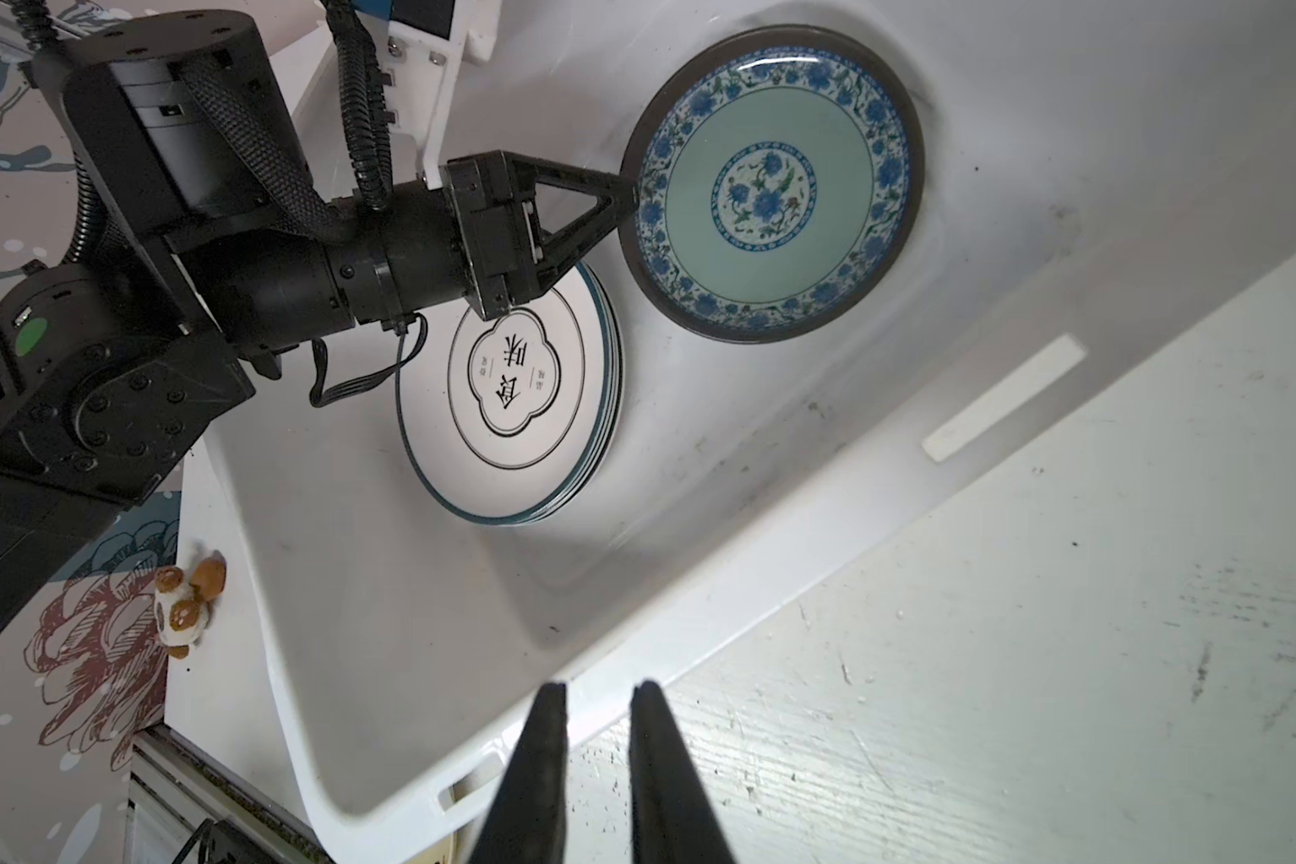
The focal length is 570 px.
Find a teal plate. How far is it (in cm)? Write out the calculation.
Pixel: (777, 154)
Edges: (765, 341), (779, 27)
Size in pixels = √((779 − 765)² + (341 − 27)²) = 314 px
Physical size ≈ 15.4 cm
Depth = focal length × physical size ÷ size in pixels = 570 × 15.4 ÷ 314 = 28.0 cm
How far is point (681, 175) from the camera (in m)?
0.322
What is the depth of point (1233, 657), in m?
0.207
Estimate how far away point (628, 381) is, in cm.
34.6
